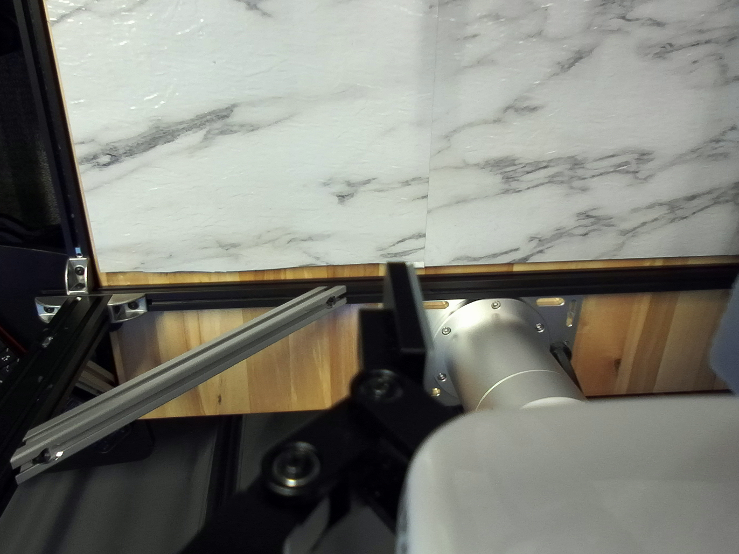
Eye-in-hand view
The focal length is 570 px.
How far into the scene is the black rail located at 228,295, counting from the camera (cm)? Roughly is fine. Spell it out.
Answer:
Fifty-three centimetres.
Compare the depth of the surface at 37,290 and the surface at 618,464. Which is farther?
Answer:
The surface at 37,290.
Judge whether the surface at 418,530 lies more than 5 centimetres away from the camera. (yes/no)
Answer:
Yes.
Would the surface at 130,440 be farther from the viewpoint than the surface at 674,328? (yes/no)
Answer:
Yes.
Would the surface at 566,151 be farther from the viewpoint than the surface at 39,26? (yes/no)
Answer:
Yes.
